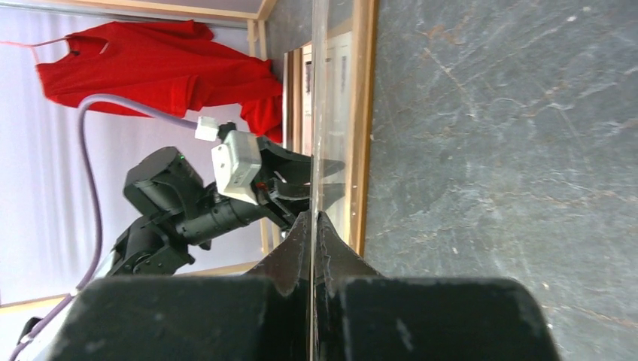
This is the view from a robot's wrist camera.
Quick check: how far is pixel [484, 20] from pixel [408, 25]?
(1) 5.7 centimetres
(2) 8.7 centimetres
2

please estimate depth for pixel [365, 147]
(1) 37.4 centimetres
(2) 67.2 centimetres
1

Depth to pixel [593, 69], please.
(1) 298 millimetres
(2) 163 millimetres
2

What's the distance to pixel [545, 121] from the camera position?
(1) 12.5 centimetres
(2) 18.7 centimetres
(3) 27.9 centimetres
2

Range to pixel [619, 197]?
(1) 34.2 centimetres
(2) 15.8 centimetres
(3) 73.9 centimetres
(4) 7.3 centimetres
2

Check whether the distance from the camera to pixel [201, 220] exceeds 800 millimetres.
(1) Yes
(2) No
2

